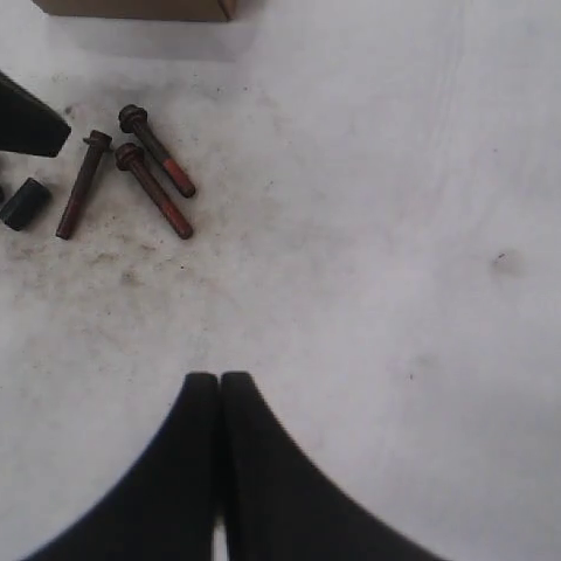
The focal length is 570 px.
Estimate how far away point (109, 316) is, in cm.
35.6
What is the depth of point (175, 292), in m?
0.346
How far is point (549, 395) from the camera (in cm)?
27.4
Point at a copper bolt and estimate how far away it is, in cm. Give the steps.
Location: (130, 157)
Edge pixels: (120, 147), (192, 228)
Size in pixels = sqrt((192 - 120)^2 + (228 - 147)^2) = 108 px
Real size: about 7.1 cm
Depth = focal length * real size / size in pixels = 570 * 7.1 / 108 = 37.5 cm
